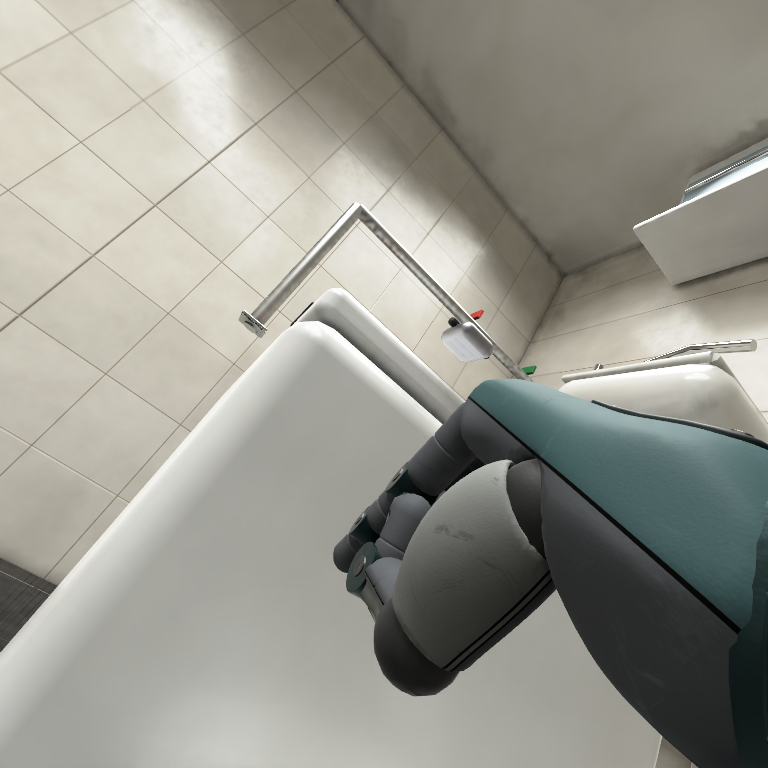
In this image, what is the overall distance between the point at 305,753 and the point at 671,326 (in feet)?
6.139

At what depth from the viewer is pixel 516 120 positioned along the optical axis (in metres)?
1.965

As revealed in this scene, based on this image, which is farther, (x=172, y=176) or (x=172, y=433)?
(x=172, y=176)

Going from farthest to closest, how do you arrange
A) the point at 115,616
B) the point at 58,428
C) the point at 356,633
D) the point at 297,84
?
the point at 297,84 > the point at 58,428 > the point at 356,633 > the point at 115,616

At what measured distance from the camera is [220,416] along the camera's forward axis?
10.83 inches

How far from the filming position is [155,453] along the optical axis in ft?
4.537

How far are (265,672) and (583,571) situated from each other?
10.92 inches

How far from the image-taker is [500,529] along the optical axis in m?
0.077

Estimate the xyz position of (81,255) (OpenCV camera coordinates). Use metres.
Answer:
(-1.064, -0.452, 1.350)

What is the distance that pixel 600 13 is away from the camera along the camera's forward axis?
1.506 m

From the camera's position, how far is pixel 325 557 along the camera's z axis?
0.283 m

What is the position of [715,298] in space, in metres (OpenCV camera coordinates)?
(1.298, -0.335, 1.504)

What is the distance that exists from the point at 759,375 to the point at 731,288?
48.4cm

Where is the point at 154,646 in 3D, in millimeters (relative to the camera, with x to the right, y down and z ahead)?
(-138, 158, 231)

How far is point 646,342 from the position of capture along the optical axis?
1.625m

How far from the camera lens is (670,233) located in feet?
5.070

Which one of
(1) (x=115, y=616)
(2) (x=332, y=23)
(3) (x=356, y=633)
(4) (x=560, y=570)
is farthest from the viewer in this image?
(2) (x=332, y=23)

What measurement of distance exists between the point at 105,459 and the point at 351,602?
4.551 feet

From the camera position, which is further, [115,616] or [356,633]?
[356,633]

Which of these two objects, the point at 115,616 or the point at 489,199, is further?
the point at 489,199

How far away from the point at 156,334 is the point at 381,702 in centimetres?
147.9

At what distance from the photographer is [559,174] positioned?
2.061 metres

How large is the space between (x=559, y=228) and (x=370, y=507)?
2.590 m
